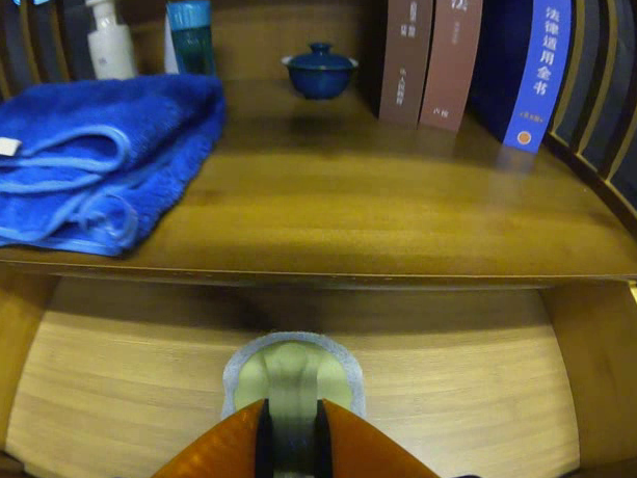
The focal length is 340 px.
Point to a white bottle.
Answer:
(109, 37)

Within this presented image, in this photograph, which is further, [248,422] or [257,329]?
[257,329]

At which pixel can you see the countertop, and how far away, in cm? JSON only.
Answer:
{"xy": [372, 213], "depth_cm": 18.5}

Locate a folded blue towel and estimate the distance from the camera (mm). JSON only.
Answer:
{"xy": [81, 160], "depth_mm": 144}

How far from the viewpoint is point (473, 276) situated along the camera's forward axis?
5.95 inches

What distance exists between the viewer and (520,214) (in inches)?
7.59

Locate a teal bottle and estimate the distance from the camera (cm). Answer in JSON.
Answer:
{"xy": [192, 37], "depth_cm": 24.0}

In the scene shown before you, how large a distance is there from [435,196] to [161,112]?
17.1 centimetres

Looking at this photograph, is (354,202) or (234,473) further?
(354,202)

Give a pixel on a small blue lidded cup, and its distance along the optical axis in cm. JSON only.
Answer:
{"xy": [320, 70], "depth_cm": 28.0}

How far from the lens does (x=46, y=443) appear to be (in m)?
0.151

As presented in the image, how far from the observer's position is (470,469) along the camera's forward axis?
6.60 inches

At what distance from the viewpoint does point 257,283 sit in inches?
6.01

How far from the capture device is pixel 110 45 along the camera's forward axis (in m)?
0.229

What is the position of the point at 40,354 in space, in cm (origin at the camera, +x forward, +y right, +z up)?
(20.9, -24.7, -11.2)

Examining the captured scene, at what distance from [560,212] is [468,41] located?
17.0 cm

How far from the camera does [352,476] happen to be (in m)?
0.073

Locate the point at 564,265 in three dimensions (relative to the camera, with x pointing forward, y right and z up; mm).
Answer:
(159, 143, -13)

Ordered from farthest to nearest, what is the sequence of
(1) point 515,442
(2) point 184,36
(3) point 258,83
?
(3) point 258,83, (2) point 184,36, (1) point 515,442

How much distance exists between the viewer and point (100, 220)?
0.141 metres

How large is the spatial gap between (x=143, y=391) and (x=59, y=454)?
4.14 inches

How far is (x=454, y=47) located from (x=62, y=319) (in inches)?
17.14
